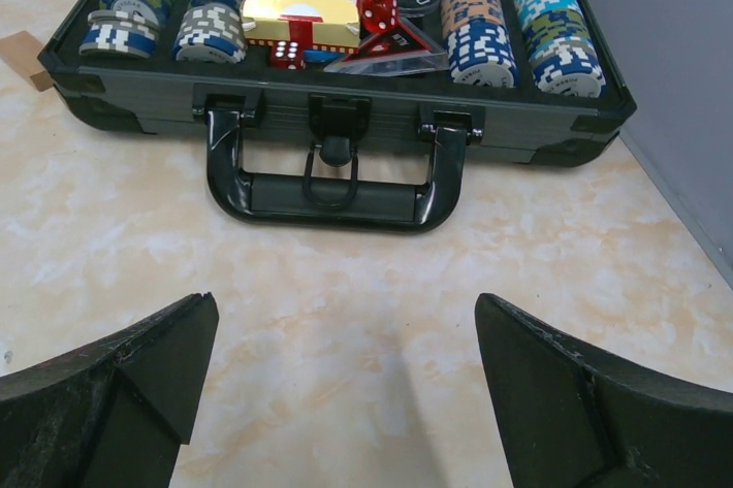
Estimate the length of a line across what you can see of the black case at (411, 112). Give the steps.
True size ~ 32.2 cm
Edges: (72, 112), (632, 112)
Size in pixels = 632 - 72 = 560 px
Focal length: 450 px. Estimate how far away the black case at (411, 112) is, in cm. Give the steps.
Depth = focal length * true size / size in pixels = 450 * 32.2 / 560 = 25.9 cm
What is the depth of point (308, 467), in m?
0.186
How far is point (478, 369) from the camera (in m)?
0.214
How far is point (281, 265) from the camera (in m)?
0.239
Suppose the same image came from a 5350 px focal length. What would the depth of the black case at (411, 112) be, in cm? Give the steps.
Depth = focal length * true size / size in pixels = 5350 * 32.2 / 560 = 307.6 cm
